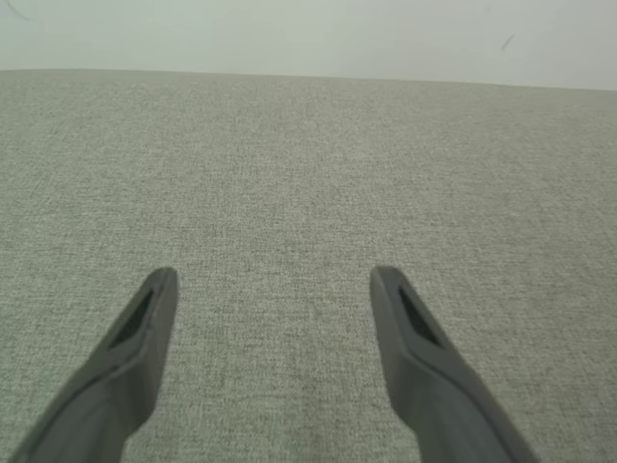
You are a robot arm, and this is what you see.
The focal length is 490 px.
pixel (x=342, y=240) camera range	22.0 cm.
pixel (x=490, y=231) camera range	23.5 cm.
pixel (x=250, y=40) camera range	56.2 cm.
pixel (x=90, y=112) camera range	31.3 cm.
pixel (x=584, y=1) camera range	56.7 cm.
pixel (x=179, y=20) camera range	54.4 cm.
